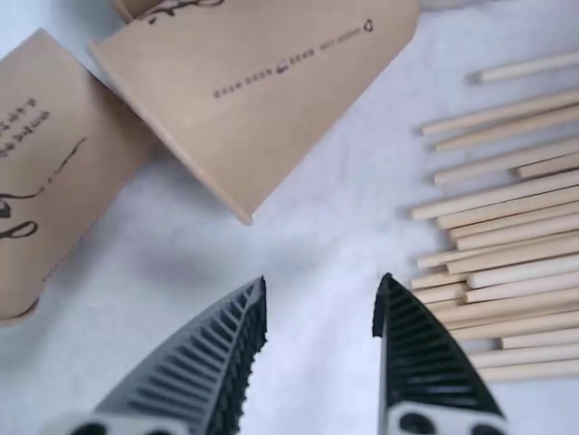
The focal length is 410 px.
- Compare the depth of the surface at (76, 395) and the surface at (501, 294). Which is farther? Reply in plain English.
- The surface at (76, 395) is further away.
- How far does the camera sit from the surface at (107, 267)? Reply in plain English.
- 16.5 cm from the camera.
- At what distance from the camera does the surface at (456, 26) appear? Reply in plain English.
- I'd say 14.8 cm.
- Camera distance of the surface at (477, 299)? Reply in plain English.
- Roughly 13.5 cm from the viewpoint.
